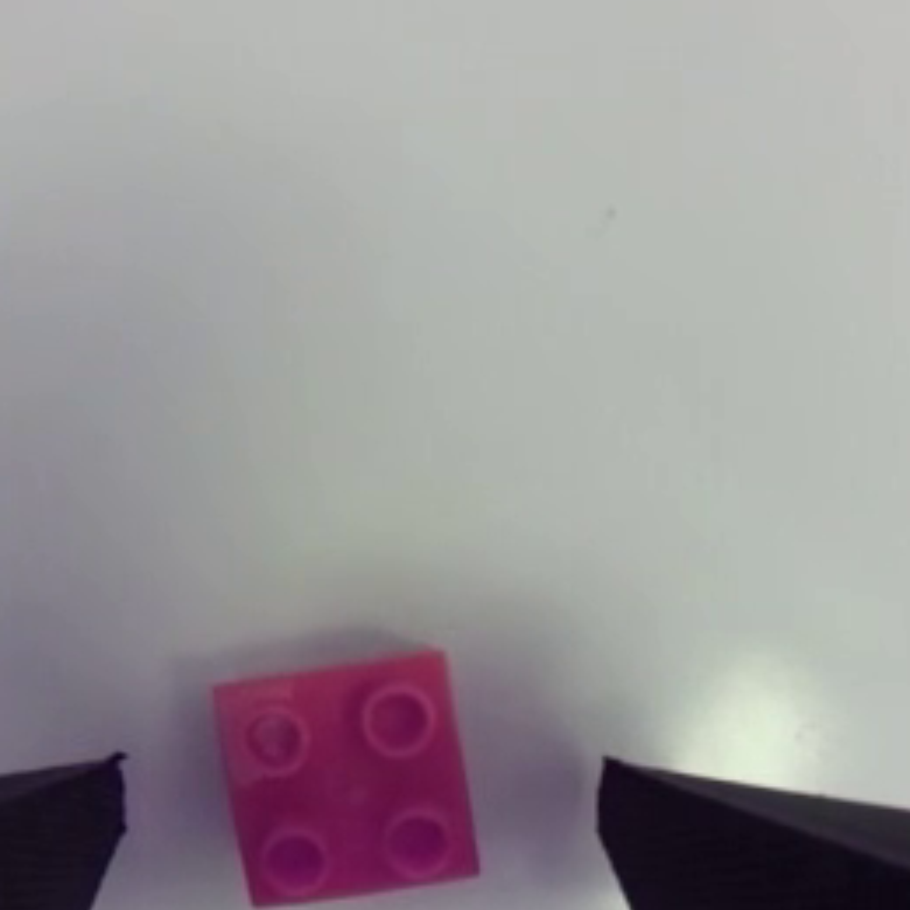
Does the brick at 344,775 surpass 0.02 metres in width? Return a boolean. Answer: True
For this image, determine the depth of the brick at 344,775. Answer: 106 millimetres
